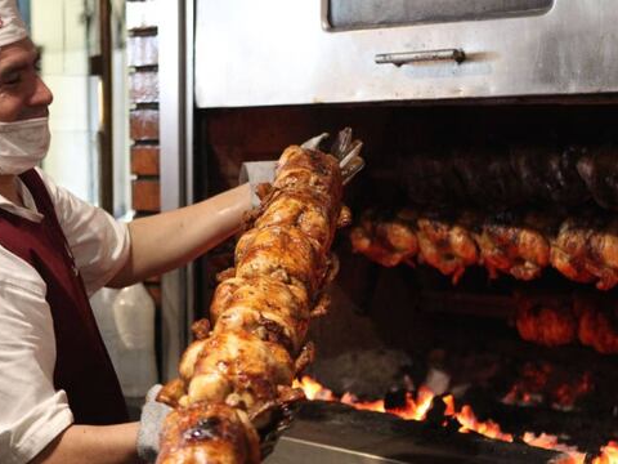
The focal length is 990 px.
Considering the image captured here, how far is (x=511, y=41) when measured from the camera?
2.13 meters

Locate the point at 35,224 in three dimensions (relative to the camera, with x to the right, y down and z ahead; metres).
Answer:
(-0.60, -0.02, 2.13)

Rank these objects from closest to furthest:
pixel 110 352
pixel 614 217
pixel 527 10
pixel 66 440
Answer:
pixel 66 440
pixel 527 10
pixel 614 217
pixel 110 352

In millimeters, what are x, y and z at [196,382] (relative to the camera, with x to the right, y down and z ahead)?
(-155, 206, 1350)

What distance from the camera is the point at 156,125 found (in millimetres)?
2787

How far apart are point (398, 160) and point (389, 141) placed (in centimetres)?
10

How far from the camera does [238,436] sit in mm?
1245

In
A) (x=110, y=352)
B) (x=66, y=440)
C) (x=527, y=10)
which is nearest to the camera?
(x=66, y=440)

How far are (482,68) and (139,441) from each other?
3.59 ft

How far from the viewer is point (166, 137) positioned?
269cm

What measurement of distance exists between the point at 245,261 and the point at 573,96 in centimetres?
82

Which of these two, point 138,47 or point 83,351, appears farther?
point 138,47

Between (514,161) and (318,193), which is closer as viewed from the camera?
(318,193)

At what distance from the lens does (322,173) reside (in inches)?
82.2

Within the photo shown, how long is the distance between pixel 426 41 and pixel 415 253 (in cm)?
76

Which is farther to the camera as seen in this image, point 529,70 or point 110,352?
point 110,352

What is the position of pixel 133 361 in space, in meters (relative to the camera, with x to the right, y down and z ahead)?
(-0.53, 0.39, 2.95)

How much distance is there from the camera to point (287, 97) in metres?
2.44

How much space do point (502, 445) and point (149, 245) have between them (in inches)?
40.7

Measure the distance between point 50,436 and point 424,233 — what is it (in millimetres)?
1298

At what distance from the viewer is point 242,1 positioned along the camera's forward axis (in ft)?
8.19

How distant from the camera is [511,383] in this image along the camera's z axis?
3.03 meters

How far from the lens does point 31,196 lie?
7.44ft
